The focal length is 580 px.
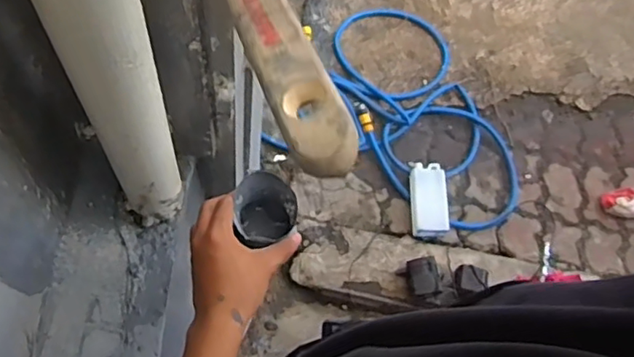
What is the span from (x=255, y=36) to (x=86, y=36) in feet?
0.88

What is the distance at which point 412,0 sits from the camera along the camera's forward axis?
2052 millimetres

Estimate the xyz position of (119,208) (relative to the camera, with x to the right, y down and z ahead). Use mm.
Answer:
(-274, 42, 773)

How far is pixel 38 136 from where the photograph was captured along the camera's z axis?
2.011ft

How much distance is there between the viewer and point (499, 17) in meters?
2.07

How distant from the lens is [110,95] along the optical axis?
475 mm

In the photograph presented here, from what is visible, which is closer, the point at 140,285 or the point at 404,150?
the point at 140,285

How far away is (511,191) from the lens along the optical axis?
1816mm

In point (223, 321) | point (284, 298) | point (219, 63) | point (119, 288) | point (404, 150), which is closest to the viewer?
point (223, 321)

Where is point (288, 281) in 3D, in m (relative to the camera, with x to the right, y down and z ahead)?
(-0.084, 0.287, 1.614)

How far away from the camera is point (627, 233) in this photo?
5.938ft

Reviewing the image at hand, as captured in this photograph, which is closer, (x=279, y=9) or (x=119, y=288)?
(x=279, y=9)

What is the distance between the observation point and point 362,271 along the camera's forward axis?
63.92 inches

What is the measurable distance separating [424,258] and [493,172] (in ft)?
1.35

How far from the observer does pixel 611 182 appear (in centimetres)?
186.8

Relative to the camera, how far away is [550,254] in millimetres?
1732

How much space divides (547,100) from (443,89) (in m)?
0.34

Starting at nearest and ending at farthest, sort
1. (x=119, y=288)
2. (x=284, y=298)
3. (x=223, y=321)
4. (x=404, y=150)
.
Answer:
(x=223, y=321) < (x=119, y=288) < (x=284, y=298) < (x=404, y=150)

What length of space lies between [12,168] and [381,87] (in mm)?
1504

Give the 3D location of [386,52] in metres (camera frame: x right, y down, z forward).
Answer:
(0.223, -0.422, 1.972)

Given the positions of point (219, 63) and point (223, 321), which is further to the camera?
point (219, 63)

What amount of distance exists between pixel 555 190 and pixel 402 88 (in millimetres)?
555

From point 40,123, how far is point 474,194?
4.660 feet
